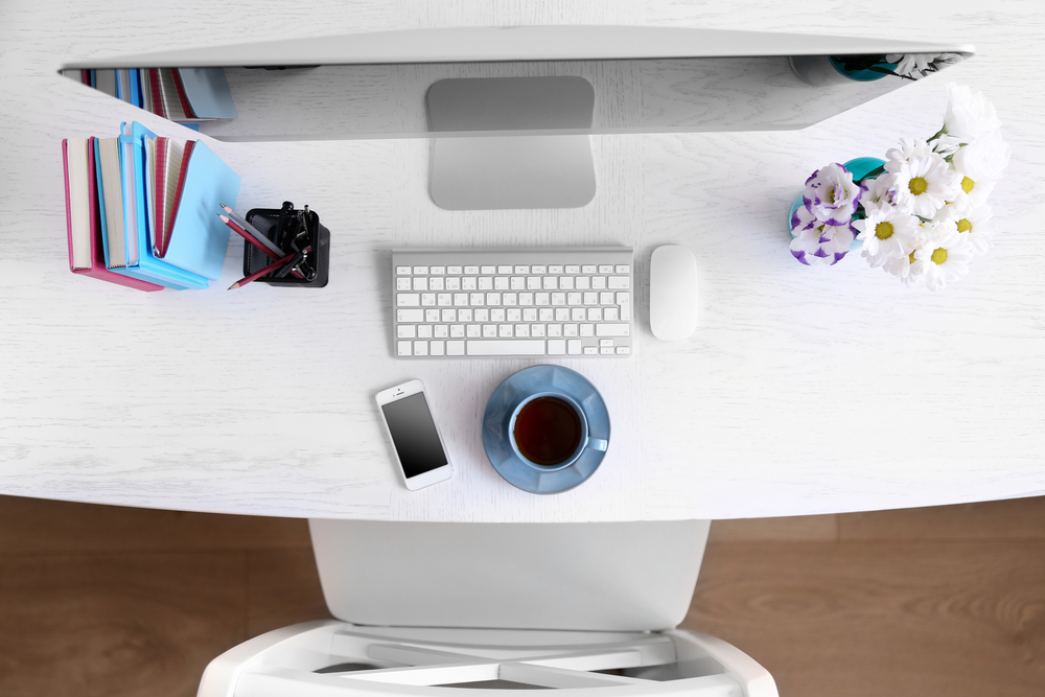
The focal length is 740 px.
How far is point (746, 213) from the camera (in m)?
0.85
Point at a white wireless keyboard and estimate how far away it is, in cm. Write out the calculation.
Location: (513, 303)
Edges: (392, 303), (630, 301)
Size in the image = sqrt((630 - 392)^2 + (303 - 301)^2) = 238 px
Physical size: about 26.6 cm
Depth = focal length * physical size / size in the image = 740 * 26.6 / 238 = 82.7 cm
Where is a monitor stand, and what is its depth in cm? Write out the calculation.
Location: (507, 152)
Edges: (432, 145), (588, 143)
Size in the image = sqrt((588 - 432)^2 + (145 - 143)^2) = 156 px
Physical size: about 17.7 cm
Depth = focal length * physical size / size in the image = 740 * 17.7 / 156 = 84.0 cm
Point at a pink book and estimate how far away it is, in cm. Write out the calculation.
Location: (90, 223)
Edges: (66, 139), (106, 280)
Size in the image = sqrt((106 - 66)^2 + (280 - 139)^2) = 147 px
Physical size: about 14.1 cm
Depth = focal length * physical size / size in the image = 740 * 14.1 / 147 = 71.0 cm
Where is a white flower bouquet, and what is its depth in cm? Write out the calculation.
Location: (910, 201)
Edges: (797, 259), (1006, 148)
Size in the image = sqrt((1006 - 797)^2 + (259 - 148)^2) = 237 px
Physical size: about 22.3 cm
Depth = focal length * physical size / size in the image = 740 * 22.3 / 237 = 69.6 cm
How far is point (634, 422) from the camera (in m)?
0.83
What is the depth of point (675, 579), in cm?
96.4
